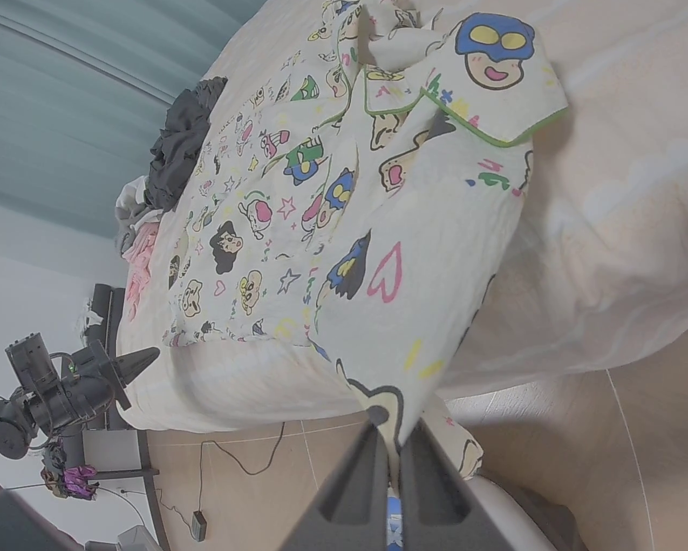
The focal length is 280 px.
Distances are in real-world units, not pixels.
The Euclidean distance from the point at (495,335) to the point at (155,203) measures 79.0 cm.
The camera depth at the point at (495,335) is 14.5 cm.
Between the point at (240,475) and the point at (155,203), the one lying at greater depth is the point at (240,475).
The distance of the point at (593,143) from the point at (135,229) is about 97.3 cm.
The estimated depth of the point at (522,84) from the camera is 10.1 cm.
